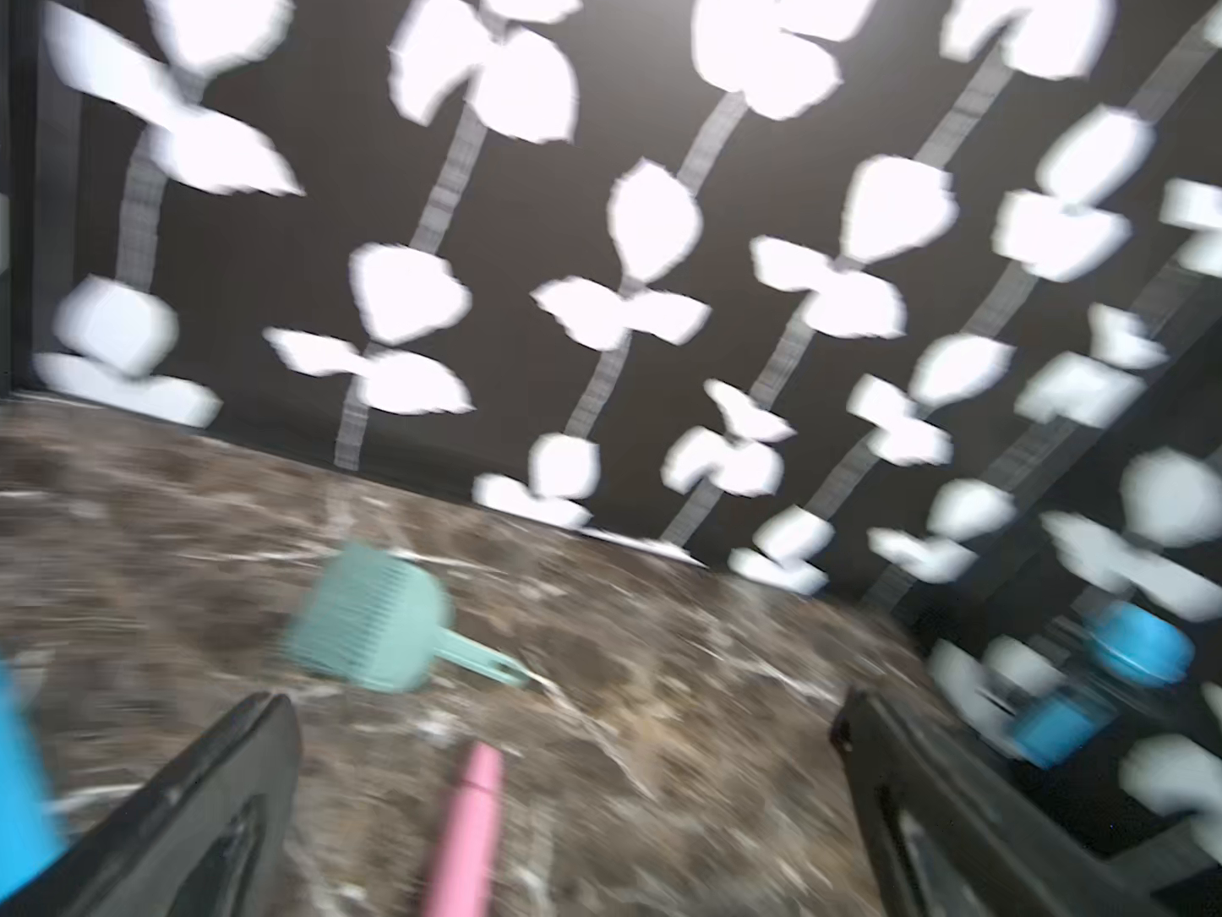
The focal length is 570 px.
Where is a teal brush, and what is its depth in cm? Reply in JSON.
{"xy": [371, 630], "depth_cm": 46.9}
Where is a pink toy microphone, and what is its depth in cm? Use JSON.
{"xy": [460, 880], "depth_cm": 34.6}
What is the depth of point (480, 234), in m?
0.54
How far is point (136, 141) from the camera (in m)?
0.46
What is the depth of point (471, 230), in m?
0.53
